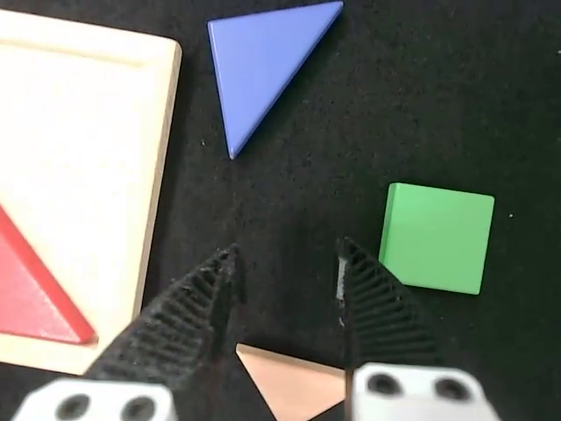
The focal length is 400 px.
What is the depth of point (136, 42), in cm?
14.4
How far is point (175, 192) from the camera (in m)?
0.149
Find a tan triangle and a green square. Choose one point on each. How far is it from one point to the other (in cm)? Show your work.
Tan triangle: at (299, 389), depth ≈ 14.5 cm
Green square: at (435, 236), depth ≈ 14.1 cm
Offset in the image plane ≈ 7.3 cm
Depth offset = 14.5 - 14.1 = 0.4 cm
Straight-line distance = √(offset in the image plane² + depth offset²) = √(7.3² + 0.4²) = 7.3 cm
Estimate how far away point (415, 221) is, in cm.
14.0
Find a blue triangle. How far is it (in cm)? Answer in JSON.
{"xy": [259, 48], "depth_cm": 14.0}
